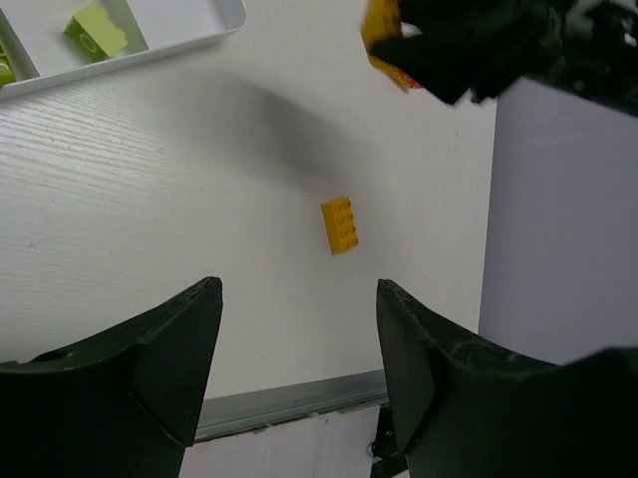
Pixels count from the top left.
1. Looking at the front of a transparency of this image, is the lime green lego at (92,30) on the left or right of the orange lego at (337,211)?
left
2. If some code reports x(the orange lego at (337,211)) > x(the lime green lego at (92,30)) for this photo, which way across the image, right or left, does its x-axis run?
right
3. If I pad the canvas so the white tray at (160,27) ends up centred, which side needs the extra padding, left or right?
left
